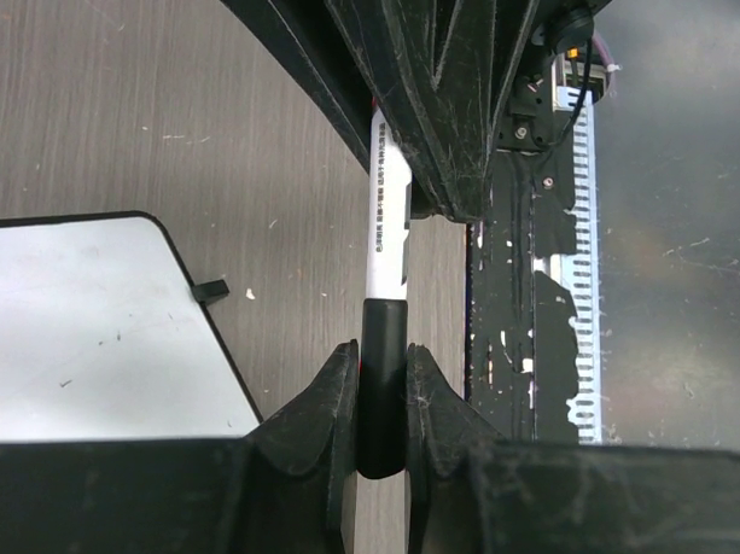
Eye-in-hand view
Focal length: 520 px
Q1. How far forward must the end effector still travel before its fingertips draw level with the seemingly blank whiteboard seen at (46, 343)?
A1. 9.1cm

Q2. what's the side-to-side gap from the fingers to the seemingly blank whiteboard
A2. left 19.7cm

